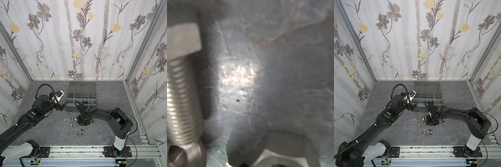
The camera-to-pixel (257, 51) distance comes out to 6.6 cm.
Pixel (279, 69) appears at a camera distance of 6.7 cm.
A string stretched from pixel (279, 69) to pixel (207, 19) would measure 3.0 cm.
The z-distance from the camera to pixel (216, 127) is 8.8 cm.
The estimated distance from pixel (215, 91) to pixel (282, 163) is 3.7 cm.
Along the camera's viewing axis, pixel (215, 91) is 7.9 cm out.
